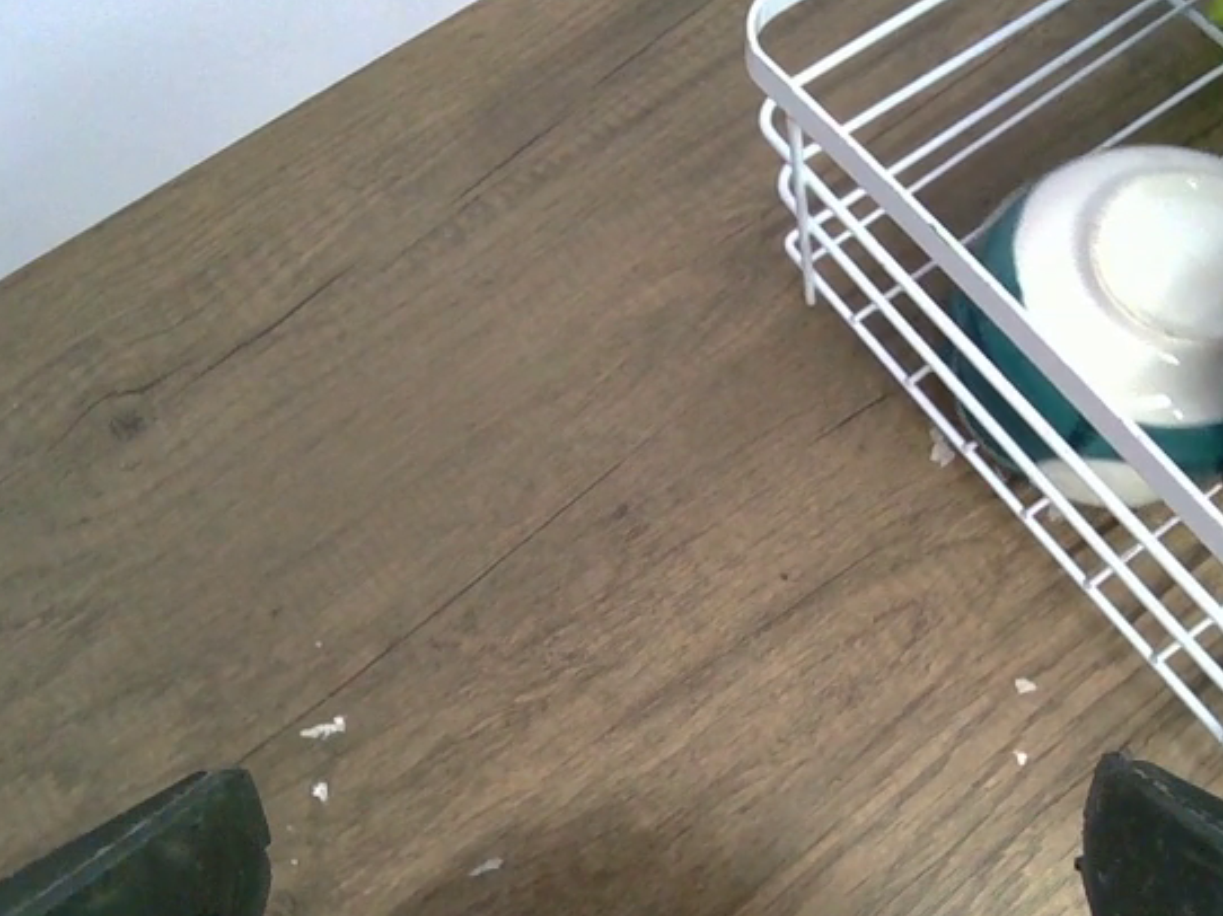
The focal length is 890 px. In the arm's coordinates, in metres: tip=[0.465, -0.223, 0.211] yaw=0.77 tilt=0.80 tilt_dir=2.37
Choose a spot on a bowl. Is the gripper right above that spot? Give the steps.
Bowl: at (1163, 265)
Spot straight below the gripper: (698, 832)
Offset right in the image ≈ 0.133 m
Offset up in the image ≈ 0.144 m
Image right, in the arm's axes = (cos(yaw), sin(yaw)) = (cos(0.77), sin(0.77)) = (0.718, 0.696)
Image up, in the arm's axes = (-sin(yaw), cos(yaw)) = (-0.696, 0.718)
Move = offset right · image right + offset up · image up = 0.133 · (0.718, 0.696) + 0.144 · (-0.696, 0.718) = (-0.005, 0.196) m
New position = tip + move = (0.465, -0.223) + (-0.005, 0.196) = (0.460, -0.027) m
Length of the move = √((-0.005)² + 0.196²) = 0.196 m
Lined up (within 0.02 m)? 0.196 ≥ 0.02, so no
